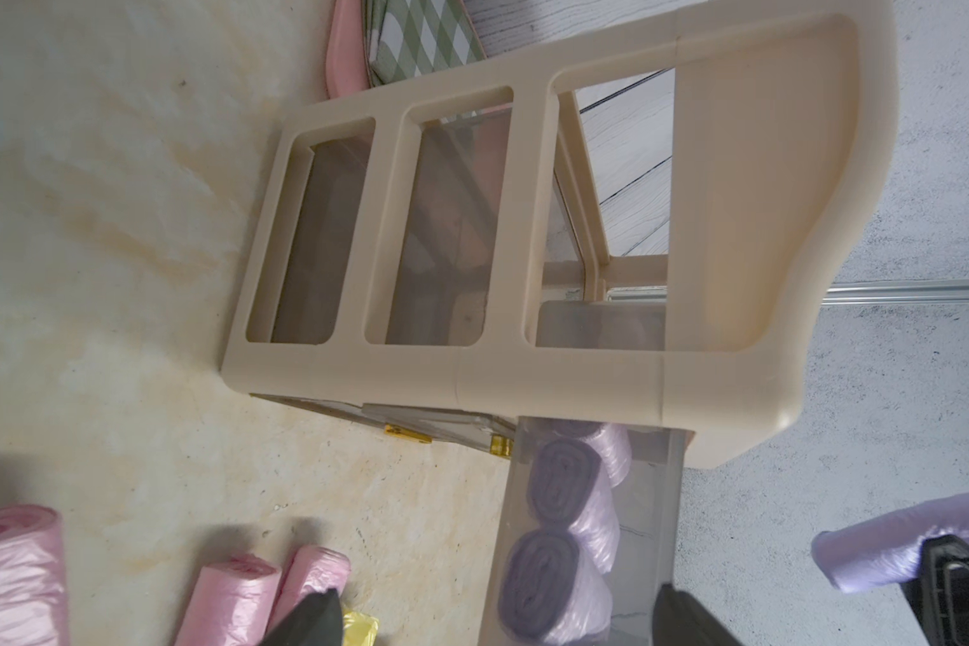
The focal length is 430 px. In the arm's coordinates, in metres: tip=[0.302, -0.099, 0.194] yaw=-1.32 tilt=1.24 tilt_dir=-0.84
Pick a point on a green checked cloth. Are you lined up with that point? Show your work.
Green checked cloth: pixel (422, 38)
Going straight down, the gripper lands at: (51, 505)
Gap right in the image ≈ 0.237 m
Gap up in the image ≈ 0.303 m
Image right, in the arm's axes = (cos(yaw), sin(yaw)) = (cos(-1.32), sin(-1.32)) = (0.248, -0.969)
Image up, in the arm's axes = (-sin(yaw), cos(yaw)) = (0.969, 0.248)
Move = gap right * image right + gap up * image up = 0.237 * (0.248, -0.969) + 0.303 * (0.969, 0.248) = (0.352, -0.155) m
New position = tip + move = (0.302, -0.099) + (0.352, -0.155) = (0.654, -0.254) m
Length of the move = sqrt(0.352^2 + (-0.155)^2) = 0.385 m
Lined up (within 0.02 m)? 0.385 >= 0.02, so no
